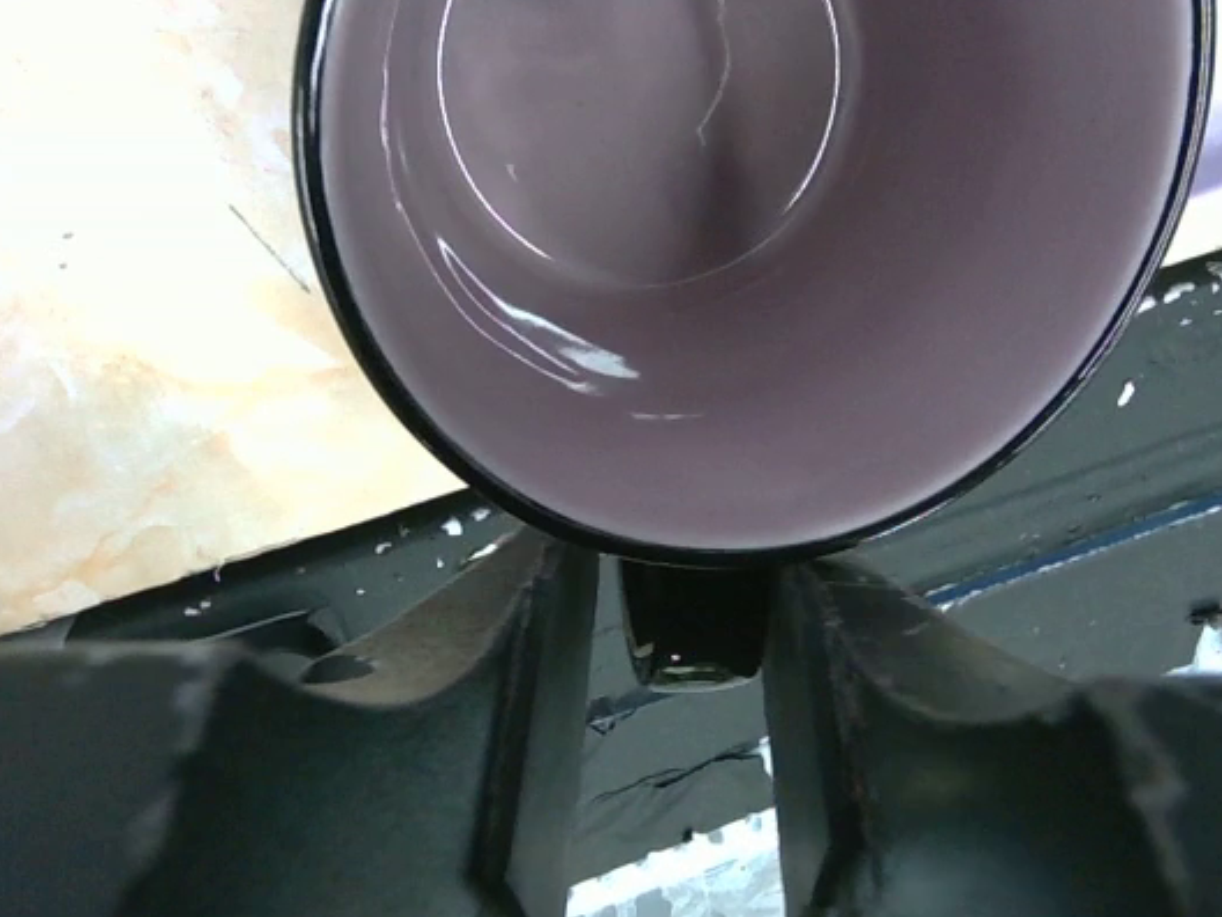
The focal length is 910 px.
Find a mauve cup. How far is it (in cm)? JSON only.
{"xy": [744, 158], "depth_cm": 14.4}
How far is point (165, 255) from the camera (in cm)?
15.9
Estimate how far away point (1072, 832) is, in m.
0.04
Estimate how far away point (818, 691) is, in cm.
7.4
